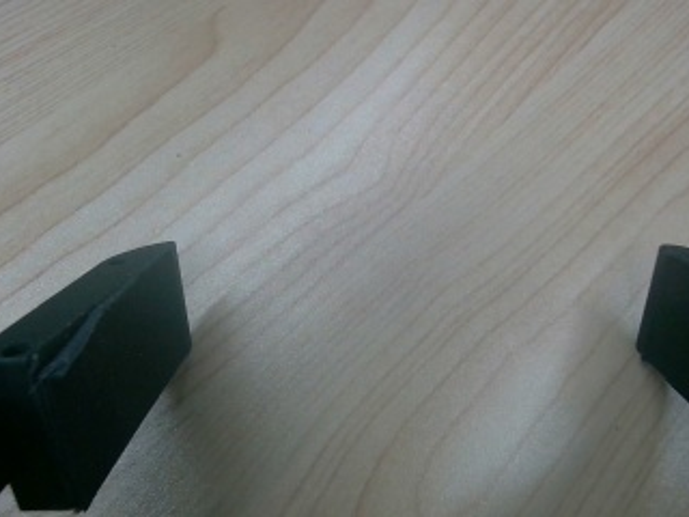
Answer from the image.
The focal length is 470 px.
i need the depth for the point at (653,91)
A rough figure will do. 14 cm
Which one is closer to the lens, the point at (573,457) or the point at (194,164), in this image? the point at (573,457)
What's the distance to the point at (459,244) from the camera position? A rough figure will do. 12 cm
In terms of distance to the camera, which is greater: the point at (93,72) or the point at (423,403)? the point at (93,72)
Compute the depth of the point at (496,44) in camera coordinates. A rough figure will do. 15 cm
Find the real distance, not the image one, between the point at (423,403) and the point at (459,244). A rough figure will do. 4 cm
